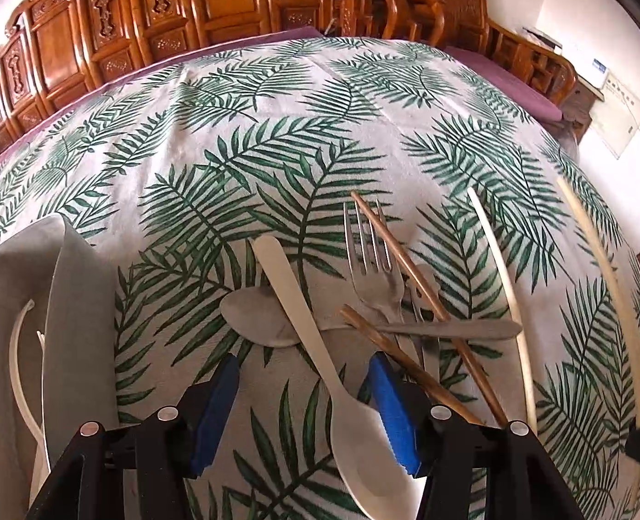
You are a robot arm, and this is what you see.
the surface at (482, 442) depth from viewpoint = 6 centimetres
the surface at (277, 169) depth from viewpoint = 19 centimetres
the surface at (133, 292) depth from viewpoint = 14 centimetres
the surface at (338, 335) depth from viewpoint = 13 centimetres
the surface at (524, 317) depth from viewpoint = 14 centimetres
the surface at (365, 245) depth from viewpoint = 16 centimetres
